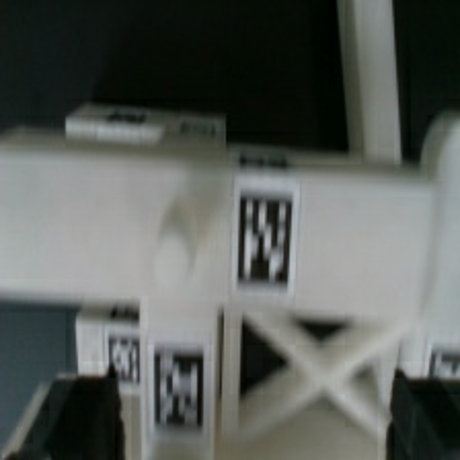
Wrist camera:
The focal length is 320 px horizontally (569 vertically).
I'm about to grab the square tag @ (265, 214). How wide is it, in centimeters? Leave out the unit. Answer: 2.4
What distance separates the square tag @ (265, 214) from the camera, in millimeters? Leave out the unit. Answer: 122
